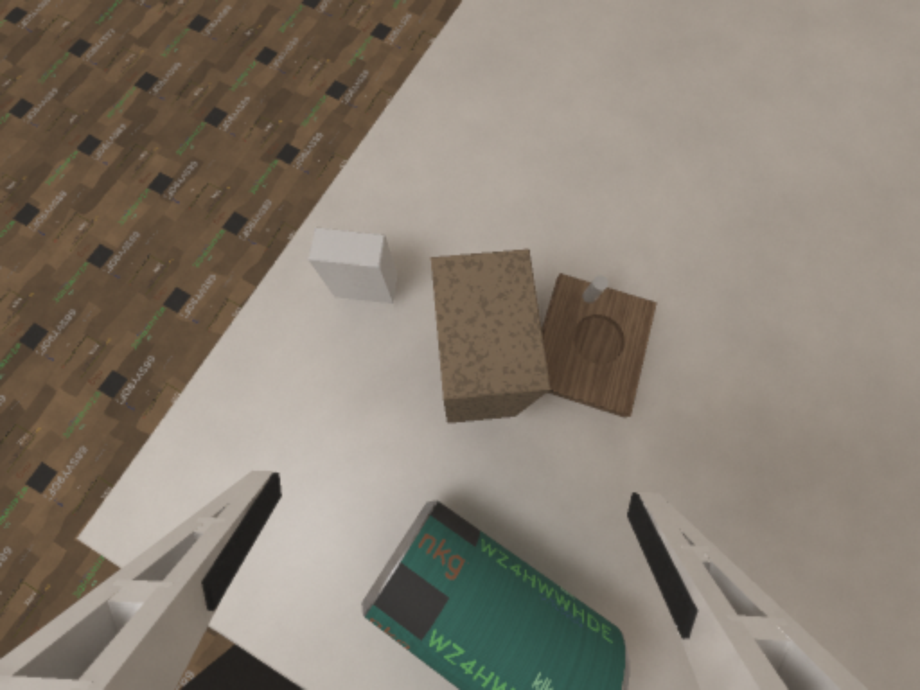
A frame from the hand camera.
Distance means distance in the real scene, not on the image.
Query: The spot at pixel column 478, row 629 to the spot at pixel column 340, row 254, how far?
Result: 0.20 m
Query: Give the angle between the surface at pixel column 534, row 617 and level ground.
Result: 33°
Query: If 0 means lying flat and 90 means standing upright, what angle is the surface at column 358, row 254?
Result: 2°
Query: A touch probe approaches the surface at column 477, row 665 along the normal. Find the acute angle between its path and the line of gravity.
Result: 23°
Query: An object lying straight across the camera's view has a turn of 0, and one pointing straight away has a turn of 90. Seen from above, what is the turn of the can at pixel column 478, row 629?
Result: 34°
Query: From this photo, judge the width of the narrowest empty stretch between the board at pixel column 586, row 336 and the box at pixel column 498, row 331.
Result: 0.01 m
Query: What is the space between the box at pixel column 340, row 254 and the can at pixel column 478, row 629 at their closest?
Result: 0.13 m
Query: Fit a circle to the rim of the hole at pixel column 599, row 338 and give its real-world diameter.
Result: 0.03 m
